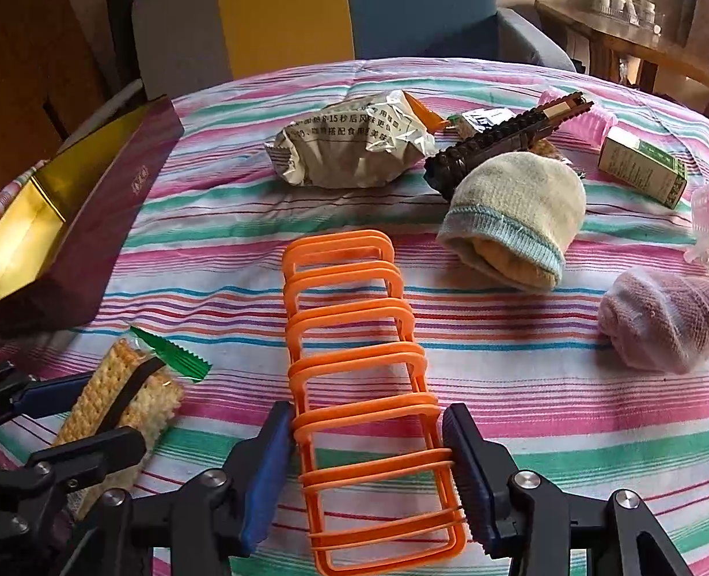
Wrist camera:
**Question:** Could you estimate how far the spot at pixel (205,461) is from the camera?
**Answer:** About 12.9cm

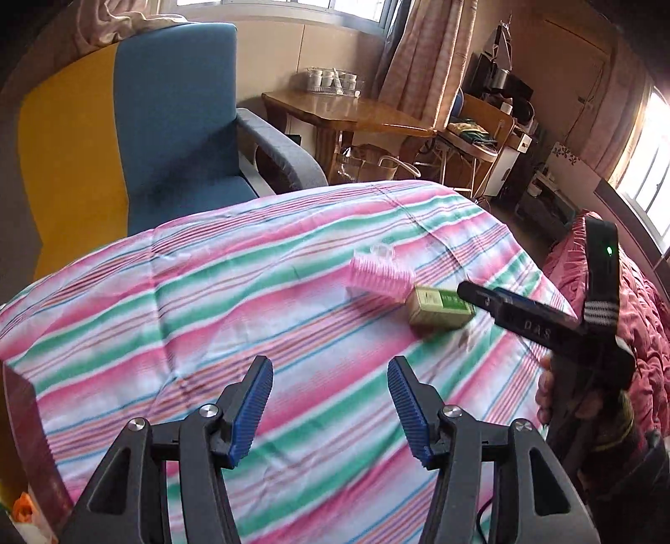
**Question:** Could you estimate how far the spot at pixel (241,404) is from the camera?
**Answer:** About 8.0cm

